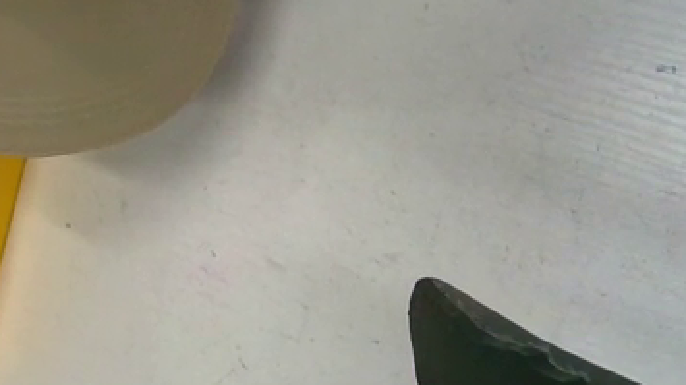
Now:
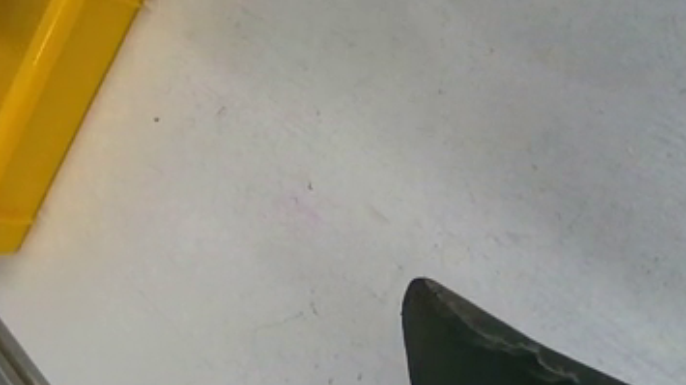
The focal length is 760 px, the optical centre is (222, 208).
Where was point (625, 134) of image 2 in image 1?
[455, 148]
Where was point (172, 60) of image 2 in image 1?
[71, 170]
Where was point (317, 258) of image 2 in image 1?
[235, 316]
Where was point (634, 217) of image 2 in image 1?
[481, 216]
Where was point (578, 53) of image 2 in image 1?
[402, 89]
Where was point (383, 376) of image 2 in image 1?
out of view
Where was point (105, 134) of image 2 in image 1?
[26, 249]
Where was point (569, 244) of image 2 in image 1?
[436, 252]
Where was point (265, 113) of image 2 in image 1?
[161, 198]
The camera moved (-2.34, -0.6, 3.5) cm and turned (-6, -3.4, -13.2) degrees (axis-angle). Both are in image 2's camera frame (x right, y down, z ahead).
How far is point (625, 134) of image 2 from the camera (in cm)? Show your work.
In image 1: (455, 148)
Lens distortion: small
With the camera's turn undone = (455, 148) rotated by (6, 3.4, 13.2) degrees = (525, 128)
Shift in x = 525 − 625 = -100 px
Pixels from centre = 525 − 222 = 303 px
Depth = (focal length × move right − pixels from centre × move ahead) ÷ shift = (760 × (-2.34) − 303 × 3.5) ÷ (-100) = (-1778.4 − 1060.5) ÷ (-100) = -2838.9 ÷ (-100) = 28.4 cm
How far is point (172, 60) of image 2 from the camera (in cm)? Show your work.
In image 1: (71, 170)
Lens distortion: small
With the camera's turn undone = (71, 170) rotated by (6, 3.4, 13.2) degrees = (137, 62)
Shift in x = 137 − 172 = -35 px
Pixels from centre = 137 − 222 = -85 px
Depth = (focal length × move right − pixels from centre × move ahead) ÷ shift = (760 × (-2.34) − (-85) × 3.5) ÷ (-35) = (-1778.4 − (-297.5)) ÷ (-35) = -1480.9 ÷ (-35) = 42.3 cm
